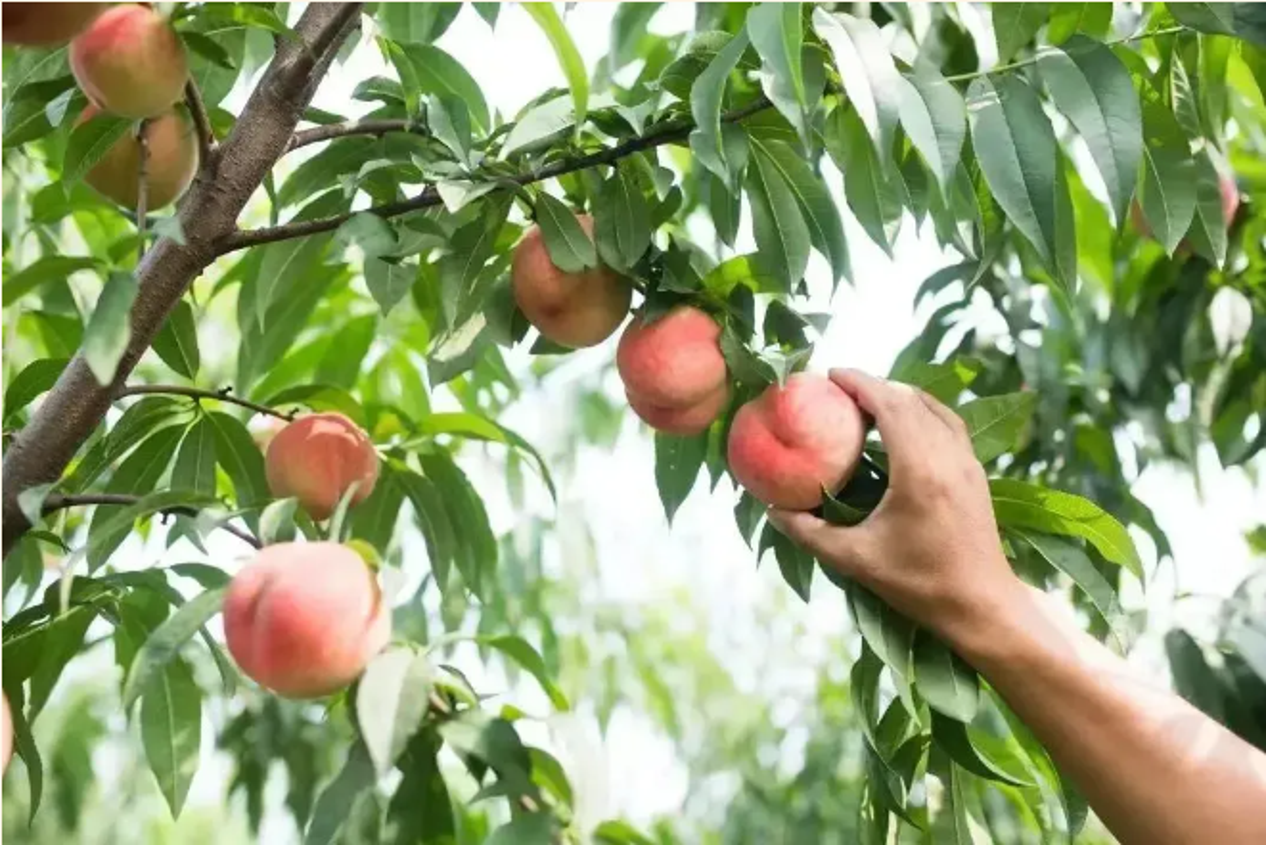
Compute the depth of the brown branch near (x=523, y=179) in camera coordinates.
[1] 186.2 cm [2] 73.8 cm [3] 117.2 cm [4] 46.4 cm

[3] 117.2 cm

narrower than 20 cm, the ripe peach near (x=305, y=617)?
[1] No [2] Yes

[2] Yes

The green leaf near (x=1023, y=167) — how wide is it in reality?
[1] 7.8 cm [2] 1.8 cm [3] 3.8 cm [4] 16.3 cm

[3] 3.8 cm

Depth estimate for the green leaf near (x=1023, y=167), please.
[1] 112.6 cm [2] 61.0 cm

[1] 112.6 cm

